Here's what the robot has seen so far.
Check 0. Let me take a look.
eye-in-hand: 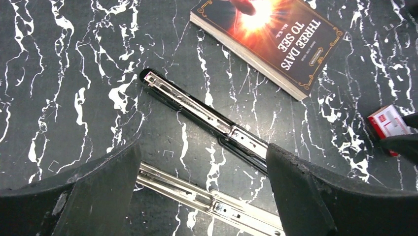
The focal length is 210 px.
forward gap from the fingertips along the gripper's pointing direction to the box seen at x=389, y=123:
11cm
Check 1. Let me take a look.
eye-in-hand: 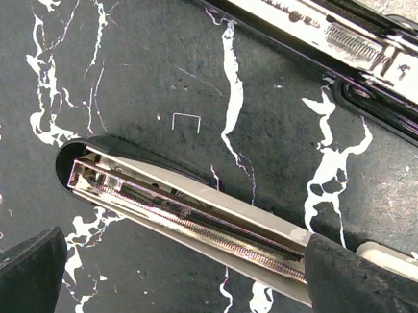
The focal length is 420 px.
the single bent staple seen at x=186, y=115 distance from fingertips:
6cm
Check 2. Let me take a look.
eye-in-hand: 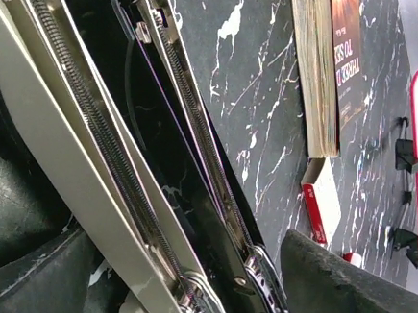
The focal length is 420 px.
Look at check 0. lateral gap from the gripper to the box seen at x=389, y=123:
27cm to the right
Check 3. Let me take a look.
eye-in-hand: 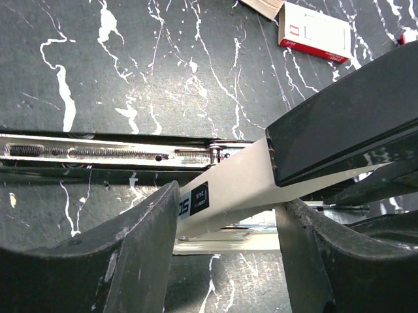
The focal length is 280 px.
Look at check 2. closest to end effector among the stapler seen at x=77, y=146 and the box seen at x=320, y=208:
the stapler
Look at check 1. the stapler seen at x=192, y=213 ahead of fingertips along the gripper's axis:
3cm
